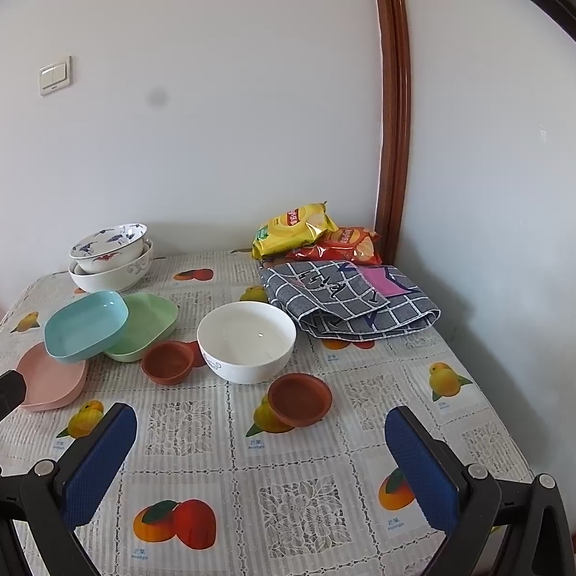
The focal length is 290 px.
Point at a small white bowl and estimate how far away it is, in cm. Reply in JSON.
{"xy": [246, 341], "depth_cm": 41.5}
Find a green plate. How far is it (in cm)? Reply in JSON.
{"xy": [153, 315], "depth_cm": 48.6}
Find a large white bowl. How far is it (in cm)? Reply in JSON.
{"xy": [95, 260], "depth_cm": 48.8}
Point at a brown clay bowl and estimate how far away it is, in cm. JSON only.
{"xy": [298, 397], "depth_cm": 32.7}
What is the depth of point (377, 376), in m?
0.372
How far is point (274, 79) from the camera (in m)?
0.494
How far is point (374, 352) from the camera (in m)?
0.410
